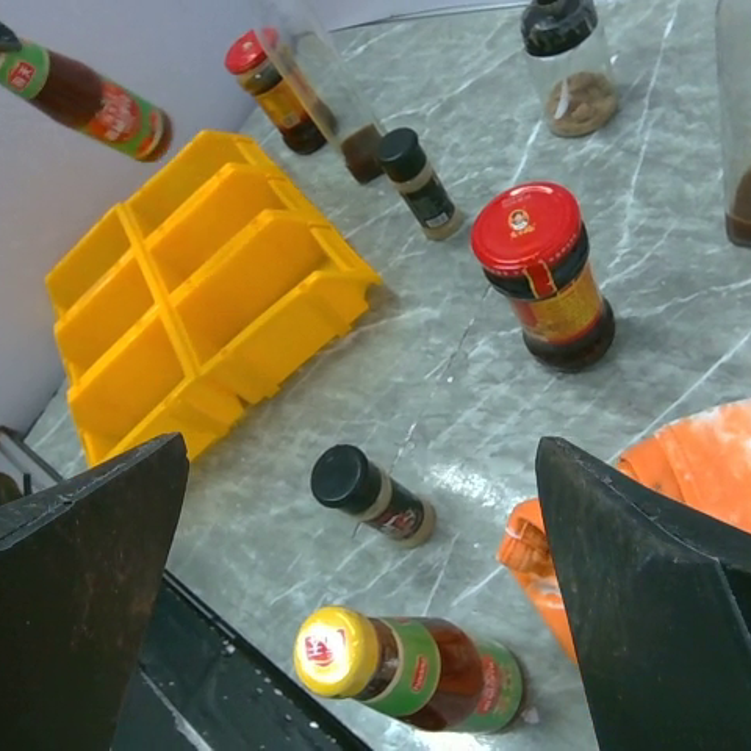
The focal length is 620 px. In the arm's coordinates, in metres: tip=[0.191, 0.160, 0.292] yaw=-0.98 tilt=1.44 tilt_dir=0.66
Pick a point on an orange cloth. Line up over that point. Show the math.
Orange cloth: pixel (743, 454)
Spot straight below the gripper: (608, 626)
Offset right in the image ≈ 0.095 m
Offset up in the image ≈ 0.077 m
Image right, in the arm's axes = (cos(yaw), sin(yaw)) = (cos(-0.98), sin(-0.98)) = (0.557, -0.830)
Image up, in the arm's axes = (-sin(yaw), cos(yaw)) = (0.830, 0.557)
Move = offset right · image right + offset up · image up = 0.095 · (0.557, -0.830) + 0.077 · (0.830, 0.557) = (0.117, -0.036) m
Goal = tip + move = (0.191, 0.160) + (0.117, -0.036) = (0.308, 0.124) m
Distance to move = √(0.117² + (-0.036)²) = 0.122 m
Already lined up (within 0.02 m)? 0.122 ≥ 0.02, so no
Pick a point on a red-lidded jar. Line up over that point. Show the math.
Red-lidded jar: pixel (540, 274)
Spot straight below the gripper: (608, 626)
Offset right in the image ≈ 0.018 m, ignoring height (the point only appears left of the landing spot because of the viewpoint)
Offset up in the image ≈ 0.171 m
Image right, in the arm's axes = (cos(yaw), sin(yaw)) = (cos(-0.98), sin(-0.98)) = (0.557, -0.830)
Image up, in the arm's axes = (-sin(yaw), cos(yaw)) = (0.830, 0.557)
Move = offset right · image right + offset up · image up = 0.018 · (0.557, -0.830) + 0.171 · (0.830, 0.557) = (0.152, 0.080) m
Goal = tip + move = (0.191, 0.160) + (0.152, 0.080) = (0.343, 0.240) m
Distance to move = √(0.152² + 0.080²) = 0.172 m
Already lined up (within 0.02 m)? 0.172 ≥ 0.02, so no
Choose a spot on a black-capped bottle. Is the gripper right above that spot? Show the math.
Black-capped bottle: pixel (368, 493)
Spot straight below the gripper: (608, 626)
Offset right in the image ≈ -0.111 m
Offset up in the image ≈ 0.071 m
Image right, in the arm's axes = (cos(yaw), sin(yaw)) = (cos(-0.98), sin(-0.98)) = (0.557, -0.830)
Image up, in the arm's axes = (-sin(yaw), cos(yaw)) = (0.830, 0.557)
Move = offset right · image right + offset up · image up = -0.111 · (0.557, -0.830) + 0.071 · (0.830, 0.557) = (-0.003, 0.132) m
Goal = tip + move = (0.191, 0.160) + (-0.003, 0.132) = (0.188, 0.292) m
Distance to move = √((-0.003)² + 0.132²) = 0.132 m
Lined up (within 0.02 m)? 0.132 ≥ 0.02, so no
